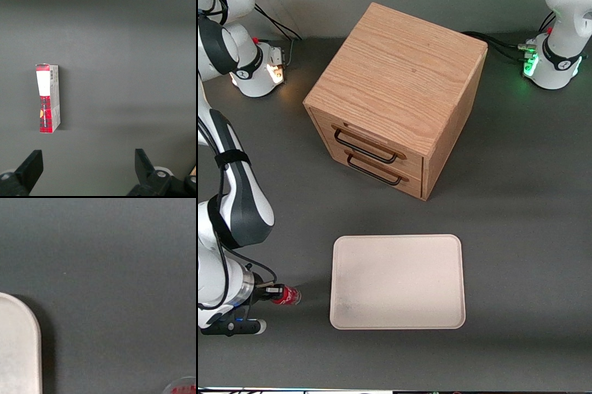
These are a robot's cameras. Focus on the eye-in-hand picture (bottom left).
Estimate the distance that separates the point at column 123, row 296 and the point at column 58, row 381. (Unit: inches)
Straight line: 3.4in.
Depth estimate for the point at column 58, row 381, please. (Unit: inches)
That's 12.5in.
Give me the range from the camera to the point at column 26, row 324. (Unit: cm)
Depth: 32.4cm.
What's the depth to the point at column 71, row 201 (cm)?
31.9cm, roughly.
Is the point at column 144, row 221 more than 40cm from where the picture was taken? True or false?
false
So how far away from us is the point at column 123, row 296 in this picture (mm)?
Its depth is about 306mm.
